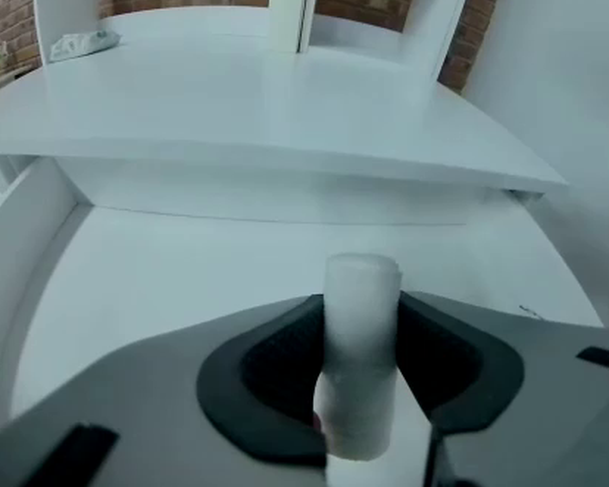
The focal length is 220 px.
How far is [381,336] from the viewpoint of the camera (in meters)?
0.104

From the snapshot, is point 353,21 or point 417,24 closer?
point 417,24

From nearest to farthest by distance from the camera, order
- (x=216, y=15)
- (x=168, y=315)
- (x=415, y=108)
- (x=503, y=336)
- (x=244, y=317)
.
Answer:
(x=503, y=336) < (x=244, y=317) < (x=415, y=108) < (x=168, y=315) < (x=216, y=15)

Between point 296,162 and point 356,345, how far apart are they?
0.106 m

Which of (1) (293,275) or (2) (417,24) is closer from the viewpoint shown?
(1) (293,275)

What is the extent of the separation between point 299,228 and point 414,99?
21.4 centimetres

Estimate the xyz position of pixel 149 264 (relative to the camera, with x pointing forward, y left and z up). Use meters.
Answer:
(0.241, 0.176, -0.029)

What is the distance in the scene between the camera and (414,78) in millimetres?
282

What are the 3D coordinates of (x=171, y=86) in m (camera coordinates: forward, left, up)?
(0.183, 0.147, 0.152)

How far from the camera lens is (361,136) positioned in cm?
14.0

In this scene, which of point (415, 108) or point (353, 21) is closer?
point (415, 108)

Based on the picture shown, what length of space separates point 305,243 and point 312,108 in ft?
0.492

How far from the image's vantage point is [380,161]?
0.126m

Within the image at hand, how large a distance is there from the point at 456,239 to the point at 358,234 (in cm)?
14.4

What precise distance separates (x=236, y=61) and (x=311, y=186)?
220 millimetres

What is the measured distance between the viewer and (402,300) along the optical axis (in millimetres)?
100

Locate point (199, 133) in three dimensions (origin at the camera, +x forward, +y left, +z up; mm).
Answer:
(133, 73, 69)

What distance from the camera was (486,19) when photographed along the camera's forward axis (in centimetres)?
32.9

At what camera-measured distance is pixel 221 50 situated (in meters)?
0.284

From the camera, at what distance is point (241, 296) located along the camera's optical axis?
23.8 cm

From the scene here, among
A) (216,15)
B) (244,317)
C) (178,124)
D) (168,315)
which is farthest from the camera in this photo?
(216,15)

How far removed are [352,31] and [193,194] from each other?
0.579m

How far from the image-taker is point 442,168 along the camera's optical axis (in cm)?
12.7
